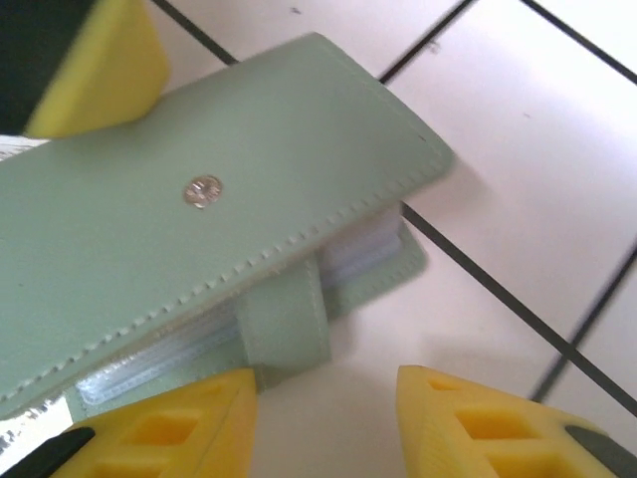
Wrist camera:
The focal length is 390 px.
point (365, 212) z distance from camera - 8.3 centimetres
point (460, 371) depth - 11.2 centimetres
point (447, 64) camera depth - 13.9 centimetres
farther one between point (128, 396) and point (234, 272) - Point (128, 396)
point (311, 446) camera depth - 10.4 centimetres
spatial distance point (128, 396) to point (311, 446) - 4.9 centimetres
